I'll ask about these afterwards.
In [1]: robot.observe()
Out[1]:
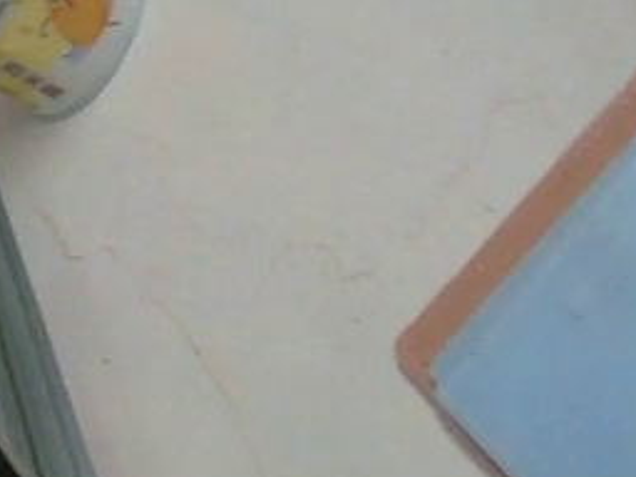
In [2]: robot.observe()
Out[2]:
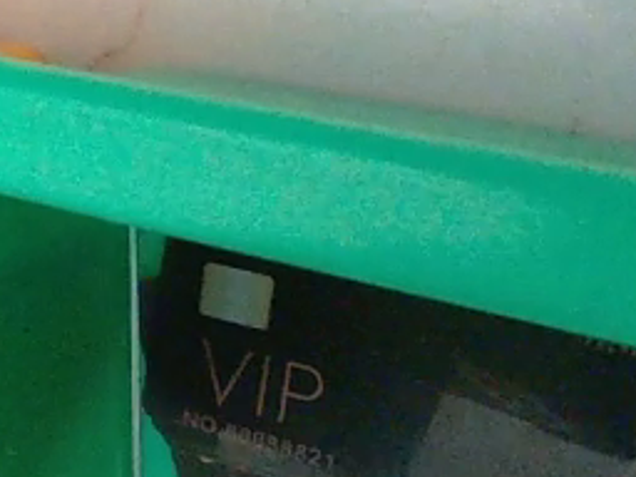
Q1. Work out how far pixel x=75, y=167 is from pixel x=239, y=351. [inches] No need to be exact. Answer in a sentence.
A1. The vector from pixel x=75, y=167 to pixel x=239, y=351 has a length of 3 in.

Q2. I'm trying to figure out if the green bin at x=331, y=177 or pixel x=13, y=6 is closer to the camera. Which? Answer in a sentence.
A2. Of the green bin at x=331, y=177 and pixel x=13, y=6, the one in front from the camera's view is the green bin at x=331, y=177.

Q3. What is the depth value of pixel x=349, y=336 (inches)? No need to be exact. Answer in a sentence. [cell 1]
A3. Seen from the camera, pixel x=349, y=336 lies at a depth of 10 in.

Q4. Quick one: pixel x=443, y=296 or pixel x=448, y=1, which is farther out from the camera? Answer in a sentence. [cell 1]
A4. From the camera's viewpoint, the farther of pixel x=448, y=1 and pixel x=443, y=296 is pixel x=448, y=1.

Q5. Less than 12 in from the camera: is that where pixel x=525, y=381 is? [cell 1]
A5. yes

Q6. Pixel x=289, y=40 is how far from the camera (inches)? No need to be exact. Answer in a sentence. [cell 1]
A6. Along the camera's viewing axis, pixel x=289, y=40 is 12 in out.

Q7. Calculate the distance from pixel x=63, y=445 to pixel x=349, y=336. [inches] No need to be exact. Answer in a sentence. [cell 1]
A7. The vector from pixel x=63, y=445 to pixel x=349, y=336 has a length of 5 in.

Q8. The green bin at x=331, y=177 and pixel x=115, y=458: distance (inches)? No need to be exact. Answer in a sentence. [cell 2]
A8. The straight-line distance between the green bin at x=331, y=177 and pixel x=115, y=458 is 4 in.

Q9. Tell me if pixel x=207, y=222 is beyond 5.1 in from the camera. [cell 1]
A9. yes

